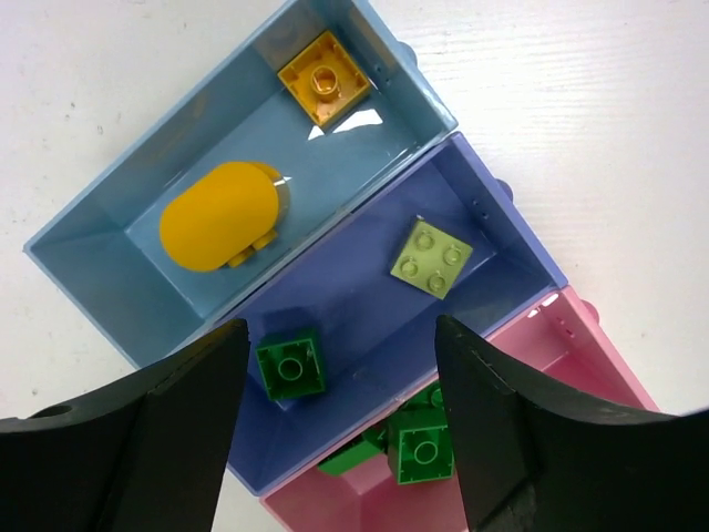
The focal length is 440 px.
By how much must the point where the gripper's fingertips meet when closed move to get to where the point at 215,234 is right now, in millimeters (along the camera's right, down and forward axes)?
(-63, -36, 61)

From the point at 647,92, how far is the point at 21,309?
0.374 metres

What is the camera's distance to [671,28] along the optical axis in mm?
217

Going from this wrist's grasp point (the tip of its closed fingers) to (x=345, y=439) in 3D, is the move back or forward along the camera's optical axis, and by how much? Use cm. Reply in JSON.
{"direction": "forward", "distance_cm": 4.3}

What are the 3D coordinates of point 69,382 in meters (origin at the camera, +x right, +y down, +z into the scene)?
(-0.180, 0.071, 0.271)

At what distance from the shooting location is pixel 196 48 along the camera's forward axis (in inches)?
8.91

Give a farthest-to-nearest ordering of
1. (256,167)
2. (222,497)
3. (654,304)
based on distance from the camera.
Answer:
(222,497)
(654,304)
(256,167)

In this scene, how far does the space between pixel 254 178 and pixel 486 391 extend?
0.153 metres

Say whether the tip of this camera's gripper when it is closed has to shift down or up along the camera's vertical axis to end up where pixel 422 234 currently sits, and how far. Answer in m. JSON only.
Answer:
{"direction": "up", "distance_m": 0.036}

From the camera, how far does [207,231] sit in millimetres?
210

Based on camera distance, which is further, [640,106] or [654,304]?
[654,304]

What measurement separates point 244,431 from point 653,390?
0.238 metres

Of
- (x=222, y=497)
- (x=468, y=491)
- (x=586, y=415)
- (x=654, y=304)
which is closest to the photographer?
(x=586, y=415)

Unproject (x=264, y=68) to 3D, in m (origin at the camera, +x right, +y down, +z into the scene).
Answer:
(-0.040, -0.087, 0.188)

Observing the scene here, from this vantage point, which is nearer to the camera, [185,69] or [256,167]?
[256,167]

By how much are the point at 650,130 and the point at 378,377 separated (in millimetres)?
192

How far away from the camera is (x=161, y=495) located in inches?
3.27

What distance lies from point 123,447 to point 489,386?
2.61 inches

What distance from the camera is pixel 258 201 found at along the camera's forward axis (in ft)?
0.676

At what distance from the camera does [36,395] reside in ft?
0.898

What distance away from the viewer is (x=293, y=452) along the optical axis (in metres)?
0.208

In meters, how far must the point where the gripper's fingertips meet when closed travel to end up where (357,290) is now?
0.100

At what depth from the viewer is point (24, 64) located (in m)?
0.231

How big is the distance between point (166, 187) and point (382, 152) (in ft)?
0.386

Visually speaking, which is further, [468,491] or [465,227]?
[465,227]

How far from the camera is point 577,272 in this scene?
0.245 meters

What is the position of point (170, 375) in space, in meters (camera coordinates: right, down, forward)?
(-0.041, 0.023, 0.095)
